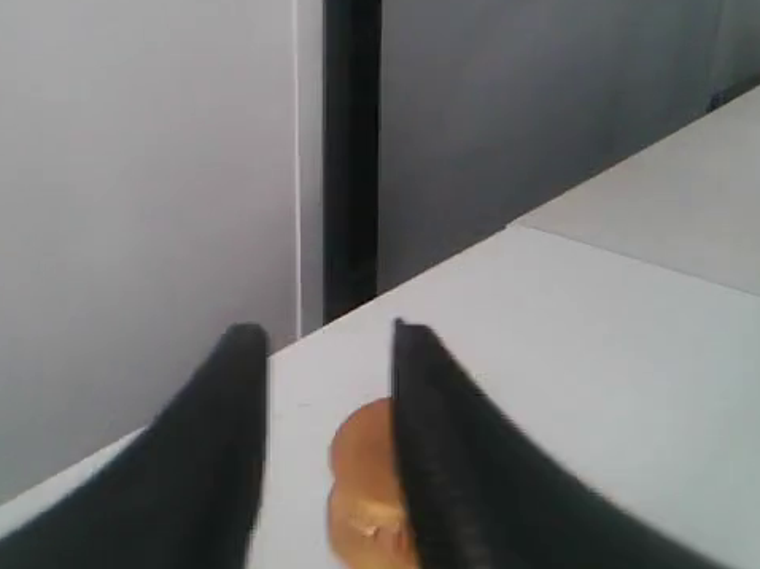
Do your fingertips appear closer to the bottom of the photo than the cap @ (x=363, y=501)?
no
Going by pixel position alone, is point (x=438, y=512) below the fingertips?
yes
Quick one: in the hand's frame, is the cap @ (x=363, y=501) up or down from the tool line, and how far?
down 7 centimeters
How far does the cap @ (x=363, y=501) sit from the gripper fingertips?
9 centimeters
